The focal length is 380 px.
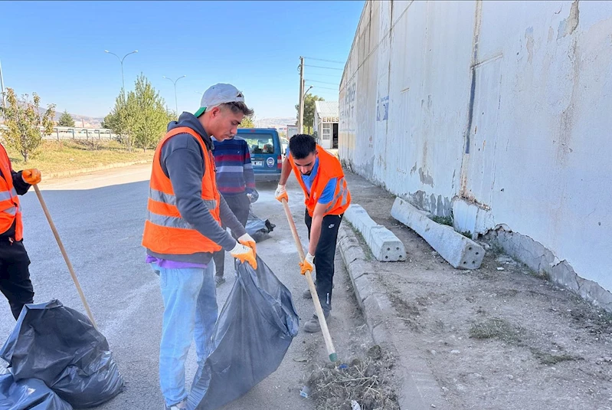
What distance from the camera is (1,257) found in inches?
96.7

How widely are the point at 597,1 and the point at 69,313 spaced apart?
4478 mm

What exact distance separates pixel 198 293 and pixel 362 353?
1407mm

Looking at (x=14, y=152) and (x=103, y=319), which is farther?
(x=14, y=152)

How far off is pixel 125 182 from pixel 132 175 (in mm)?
2681

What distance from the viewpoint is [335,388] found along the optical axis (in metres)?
2.37

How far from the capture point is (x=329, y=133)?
3934cm

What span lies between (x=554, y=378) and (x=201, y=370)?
2.10 meters

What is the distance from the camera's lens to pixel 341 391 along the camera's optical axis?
7.67ft

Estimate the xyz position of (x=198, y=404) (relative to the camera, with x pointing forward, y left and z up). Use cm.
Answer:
(218, 62, -115)

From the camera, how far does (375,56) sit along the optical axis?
12.1 m

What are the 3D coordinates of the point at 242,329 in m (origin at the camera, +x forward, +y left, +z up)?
(2.23, 0.38, -0.74)

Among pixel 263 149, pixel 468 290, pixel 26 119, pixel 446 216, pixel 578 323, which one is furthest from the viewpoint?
pixel 26 119

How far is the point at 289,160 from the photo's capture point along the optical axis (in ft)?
11.6

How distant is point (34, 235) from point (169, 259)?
530cm

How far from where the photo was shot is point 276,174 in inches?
420

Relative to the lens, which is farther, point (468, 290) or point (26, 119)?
point (26, 119)

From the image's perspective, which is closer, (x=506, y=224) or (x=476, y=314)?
(x=476, y=314)

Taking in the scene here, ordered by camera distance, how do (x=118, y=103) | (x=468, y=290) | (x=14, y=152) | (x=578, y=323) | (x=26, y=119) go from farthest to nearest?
(x=118, y=103)
(x=14, y=152)
(x=26, y=119)
(x=468, y=290)
(x=578, y=323)

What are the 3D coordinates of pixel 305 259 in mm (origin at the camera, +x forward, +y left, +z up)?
(2959, 6, -427)

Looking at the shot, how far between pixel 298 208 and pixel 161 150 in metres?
6.51

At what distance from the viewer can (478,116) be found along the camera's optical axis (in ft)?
16.1

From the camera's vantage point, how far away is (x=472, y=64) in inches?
201
